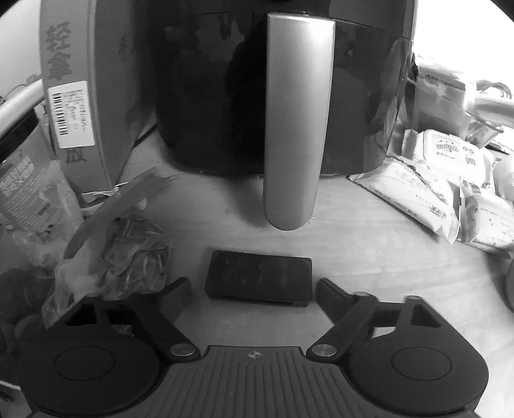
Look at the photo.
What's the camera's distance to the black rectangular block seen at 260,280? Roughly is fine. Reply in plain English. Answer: Maybe 15cm.
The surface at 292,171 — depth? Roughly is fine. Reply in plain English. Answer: About 13cm from the camera.
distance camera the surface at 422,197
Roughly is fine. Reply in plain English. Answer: Depth: 20cm.
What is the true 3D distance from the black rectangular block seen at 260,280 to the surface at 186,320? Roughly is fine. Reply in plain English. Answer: roughly 6cm
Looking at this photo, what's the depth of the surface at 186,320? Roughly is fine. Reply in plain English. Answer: It's roughly 15cm from the lens.
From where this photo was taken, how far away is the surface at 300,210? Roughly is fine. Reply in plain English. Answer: About 15cm.
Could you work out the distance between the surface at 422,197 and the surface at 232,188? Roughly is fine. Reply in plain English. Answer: Approximately 19cm.
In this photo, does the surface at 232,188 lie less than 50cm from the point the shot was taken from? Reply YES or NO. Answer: YES
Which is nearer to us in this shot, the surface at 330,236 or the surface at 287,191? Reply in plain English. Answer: The surface at 287,191, it seems.
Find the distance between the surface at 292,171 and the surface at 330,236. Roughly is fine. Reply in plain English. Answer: Best guess: 8cm.
